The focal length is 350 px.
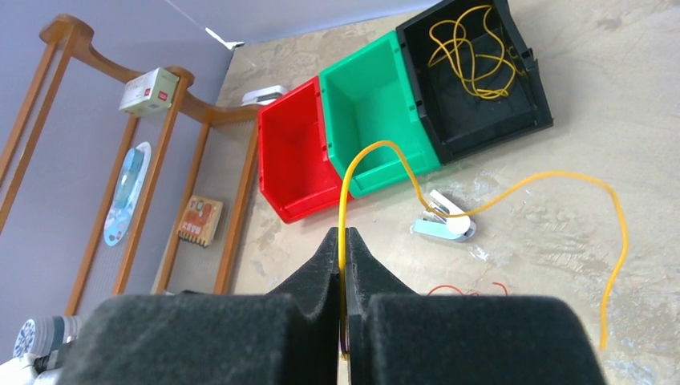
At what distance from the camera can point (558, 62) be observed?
15.52 inches

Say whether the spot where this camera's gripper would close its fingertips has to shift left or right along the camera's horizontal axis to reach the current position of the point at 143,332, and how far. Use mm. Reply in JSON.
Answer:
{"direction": "left", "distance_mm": 17}

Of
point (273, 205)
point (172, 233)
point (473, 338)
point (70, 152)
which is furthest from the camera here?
point (172, 233)

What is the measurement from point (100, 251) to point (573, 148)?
66.2 cm

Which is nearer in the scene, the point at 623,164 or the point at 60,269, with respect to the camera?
the point at 623,164

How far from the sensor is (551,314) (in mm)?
33

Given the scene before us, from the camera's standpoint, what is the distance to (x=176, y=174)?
71.8 centimetres

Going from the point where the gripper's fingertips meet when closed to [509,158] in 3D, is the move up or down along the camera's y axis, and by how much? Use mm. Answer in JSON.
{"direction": "up", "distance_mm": 61}

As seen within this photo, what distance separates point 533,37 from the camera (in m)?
0.419

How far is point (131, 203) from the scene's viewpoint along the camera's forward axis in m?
0.525

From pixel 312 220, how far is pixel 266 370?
0.499m

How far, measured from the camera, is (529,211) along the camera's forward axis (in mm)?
368

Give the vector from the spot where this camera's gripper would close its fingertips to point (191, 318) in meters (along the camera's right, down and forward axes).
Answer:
(-0.013, -0.004, -0.117)

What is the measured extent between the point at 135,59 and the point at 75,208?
1.049 ft

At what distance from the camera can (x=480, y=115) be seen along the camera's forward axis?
0.423m

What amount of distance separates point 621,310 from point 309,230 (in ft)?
1.230

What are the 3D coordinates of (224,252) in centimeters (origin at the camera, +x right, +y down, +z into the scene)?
(-20.2, 8.9, 57.8)

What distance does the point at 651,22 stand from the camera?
355 millimetres

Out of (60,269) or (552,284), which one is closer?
(552,284)

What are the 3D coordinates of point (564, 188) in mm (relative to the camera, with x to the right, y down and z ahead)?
(225, -10, 355)

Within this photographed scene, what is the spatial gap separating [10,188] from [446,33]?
56.6cm

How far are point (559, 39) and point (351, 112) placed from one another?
0.274m

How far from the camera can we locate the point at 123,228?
51.6 cm

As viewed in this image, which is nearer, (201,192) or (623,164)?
(623,164)

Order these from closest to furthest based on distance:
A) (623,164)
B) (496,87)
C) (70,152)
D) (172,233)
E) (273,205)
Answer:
(623,164), (496,87), (273,205), (70,152), (172,233)

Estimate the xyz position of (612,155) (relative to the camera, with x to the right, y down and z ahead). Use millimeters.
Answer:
(263, -43, 341)

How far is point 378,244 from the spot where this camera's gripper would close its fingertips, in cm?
31.2
